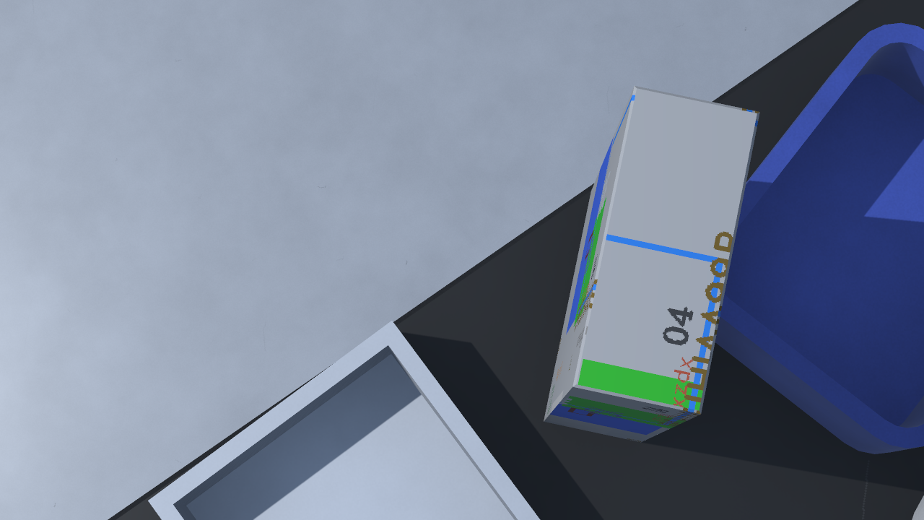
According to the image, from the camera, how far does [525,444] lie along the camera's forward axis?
2.331 ft

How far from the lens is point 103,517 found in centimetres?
134.2

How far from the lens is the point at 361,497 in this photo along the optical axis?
0.704 metres

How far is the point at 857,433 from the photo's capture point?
67.8 cm

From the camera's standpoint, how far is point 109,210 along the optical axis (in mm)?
1372

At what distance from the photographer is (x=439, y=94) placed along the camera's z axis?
4.544 feet

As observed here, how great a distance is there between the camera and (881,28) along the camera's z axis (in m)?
0.681

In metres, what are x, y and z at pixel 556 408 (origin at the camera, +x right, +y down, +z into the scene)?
(0.031, 0.049, 0.633)

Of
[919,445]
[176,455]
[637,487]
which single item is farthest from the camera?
[176,455]

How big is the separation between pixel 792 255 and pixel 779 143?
59 millimetres

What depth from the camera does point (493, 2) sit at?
1.395 meters

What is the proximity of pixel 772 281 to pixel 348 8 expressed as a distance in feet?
2.397

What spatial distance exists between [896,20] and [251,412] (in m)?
0.721

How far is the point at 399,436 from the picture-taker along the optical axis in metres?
0.708

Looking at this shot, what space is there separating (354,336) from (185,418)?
13.1cm

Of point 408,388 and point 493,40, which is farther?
point 493,40

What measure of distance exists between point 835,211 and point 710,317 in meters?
0.195

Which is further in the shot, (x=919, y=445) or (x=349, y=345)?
(x=349, y=345)

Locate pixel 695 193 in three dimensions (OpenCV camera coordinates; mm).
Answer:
(66, -19, 546)

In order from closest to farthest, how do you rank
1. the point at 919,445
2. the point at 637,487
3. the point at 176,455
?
the point at 919,445
the point at 637,487
the point at 176,455

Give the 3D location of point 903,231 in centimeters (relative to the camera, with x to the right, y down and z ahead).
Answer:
(16.5, -1.1, 71.9)

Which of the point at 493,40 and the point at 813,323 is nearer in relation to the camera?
the point at 813,323

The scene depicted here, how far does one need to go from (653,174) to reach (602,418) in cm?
11.6
